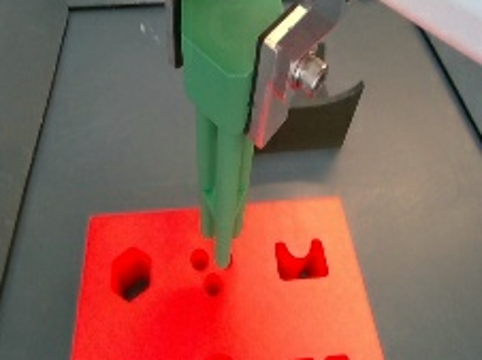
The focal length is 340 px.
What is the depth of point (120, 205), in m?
0.362
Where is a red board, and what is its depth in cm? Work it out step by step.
Location: (288, 322)
Edge pixels: (79, 309), (370, 309)
Apparent span = 370 − 79 = 291 px
Physical span ≈ 22.6 cm
Distance = focal length × physical span ÷ apparent span = 340 × 22.6 ÷ 291 = 26.4 cm
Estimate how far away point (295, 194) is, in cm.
36.6
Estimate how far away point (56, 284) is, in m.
0.321
